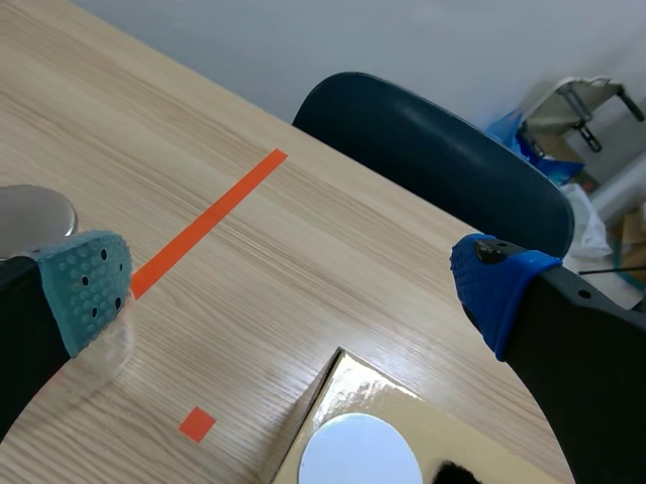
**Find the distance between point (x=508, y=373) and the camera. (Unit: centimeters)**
It's roughly 40.7cm from the lens.

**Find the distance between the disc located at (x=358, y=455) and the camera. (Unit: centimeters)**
Close to 21.6cm.

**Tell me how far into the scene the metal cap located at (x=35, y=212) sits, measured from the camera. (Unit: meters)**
Roughly 0.194m from the viewpoint.

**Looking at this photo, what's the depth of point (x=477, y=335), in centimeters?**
42.8cm from the camera.

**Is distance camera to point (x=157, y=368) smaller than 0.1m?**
No.

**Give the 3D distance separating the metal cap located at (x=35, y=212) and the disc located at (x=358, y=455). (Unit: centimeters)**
It's about 21.1cm.

